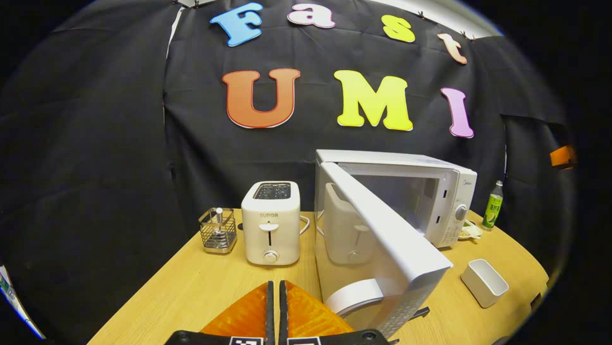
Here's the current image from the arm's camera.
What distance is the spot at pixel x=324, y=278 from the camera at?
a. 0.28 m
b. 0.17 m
a
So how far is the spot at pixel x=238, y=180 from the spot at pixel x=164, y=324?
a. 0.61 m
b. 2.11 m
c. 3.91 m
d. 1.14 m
a
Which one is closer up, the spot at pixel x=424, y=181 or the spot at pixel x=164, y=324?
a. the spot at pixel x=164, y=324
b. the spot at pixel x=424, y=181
a
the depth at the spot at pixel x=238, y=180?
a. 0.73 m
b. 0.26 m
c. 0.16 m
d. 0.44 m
a
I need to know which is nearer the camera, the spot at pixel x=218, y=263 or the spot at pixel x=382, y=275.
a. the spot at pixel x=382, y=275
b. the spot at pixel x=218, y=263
a
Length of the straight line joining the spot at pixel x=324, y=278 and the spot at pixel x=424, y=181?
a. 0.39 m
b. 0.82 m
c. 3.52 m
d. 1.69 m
a
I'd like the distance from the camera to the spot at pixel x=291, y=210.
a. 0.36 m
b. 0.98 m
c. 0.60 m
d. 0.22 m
a
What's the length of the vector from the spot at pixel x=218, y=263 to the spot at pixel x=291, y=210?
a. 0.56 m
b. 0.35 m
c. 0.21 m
c
